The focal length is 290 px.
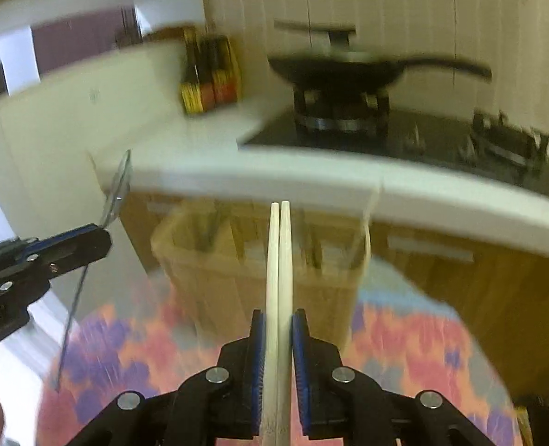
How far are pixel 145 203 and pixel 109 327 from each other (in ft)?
1.031

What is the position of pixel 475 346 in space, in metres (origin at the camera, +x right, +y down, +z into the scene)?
(0.251, 0.146, 0.264)

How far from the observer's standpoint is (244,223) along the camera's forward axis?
28.6cm

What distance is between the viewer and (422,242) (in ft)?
1.282

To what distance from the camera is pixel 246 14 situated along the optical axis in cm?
78.7

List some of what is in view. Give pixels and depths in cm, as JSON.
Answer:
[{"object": "beige slatted utensil basket", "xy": [235, 270], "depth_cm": 21.9}]

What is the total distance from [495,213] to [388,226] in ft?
0.543

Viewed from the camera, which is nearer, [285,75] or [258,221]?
[258,221]

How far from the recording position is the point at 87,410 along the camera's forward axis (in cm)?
23.9

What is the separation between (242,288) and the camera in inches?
9.13

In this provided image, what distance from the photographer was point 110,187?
59.4 centimetres

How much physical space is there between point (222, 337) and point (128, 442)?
0.280m

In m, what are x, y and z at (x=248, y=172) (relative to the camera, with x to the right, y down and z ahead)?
(-0.039, -0.077, 0.431)

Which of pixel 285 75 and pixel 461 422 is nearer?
pixel 461 422

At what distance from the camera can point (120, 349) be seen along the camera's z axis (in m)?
0.314

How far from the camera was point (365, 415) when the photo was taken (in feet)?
0.187

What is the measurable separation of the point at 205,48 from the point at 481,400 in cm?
102.2

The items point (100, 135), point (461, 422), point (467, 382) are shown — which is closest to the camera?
point (461, 422)
